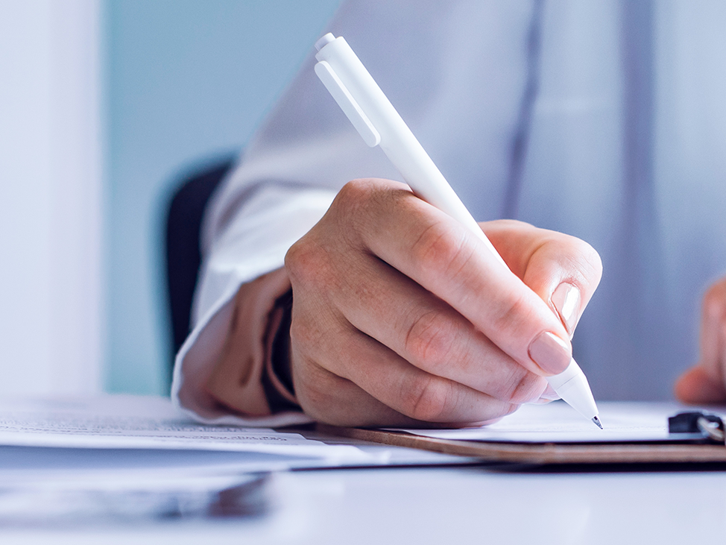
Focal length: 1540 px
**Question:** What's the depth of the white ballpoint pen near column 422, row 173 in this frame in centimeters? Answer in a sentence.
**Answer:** Relative to the camera, the white ballpoint pen near column 422, row 173 sits at a depth of 49.9 centimetres.

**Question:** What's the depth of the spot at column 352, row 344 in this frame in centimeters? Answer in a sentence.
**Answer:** Relative to the camera, the spot at column 352, row 344 sits at a depth of 53.7 centimetres.

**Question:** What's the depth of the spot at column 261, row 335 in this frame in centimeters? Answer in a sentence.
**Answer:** Relative to the camera, the spot at column 261, row 335 sits at a depth of 63.2 centimetres.

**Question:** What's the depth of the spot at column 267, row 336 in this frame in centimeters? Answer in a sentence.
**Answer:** Relative to the camera, the spot at column 267, row 336 sits at a depth of 63.3 centimetres.

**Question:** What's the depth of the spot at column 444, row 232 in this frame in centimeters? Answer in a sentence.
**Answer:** Relative to the camera, the spot at column 444, row 232 sits at a depth of 48.6 centimetres.

